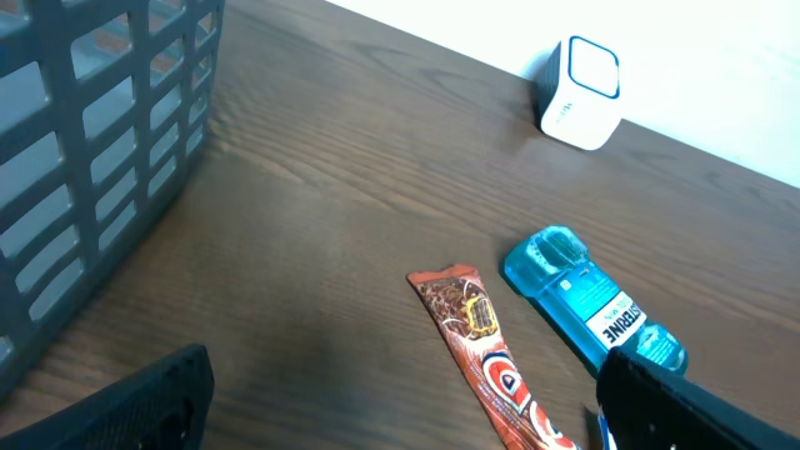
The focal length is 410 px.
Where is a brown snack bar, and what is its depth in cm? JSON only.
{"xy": [451, 291], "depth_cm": 26.7}
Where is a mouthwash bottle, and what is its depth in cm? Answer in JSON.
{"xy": [576, 295], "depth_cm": 28.5}
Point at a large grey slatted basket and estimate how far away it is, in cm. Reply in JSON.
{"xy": [109, 60], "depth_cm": 12.9}
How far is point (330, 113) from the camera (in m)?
0.376
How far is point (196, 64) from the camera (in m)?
0.190
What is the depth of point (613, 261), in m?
0.379
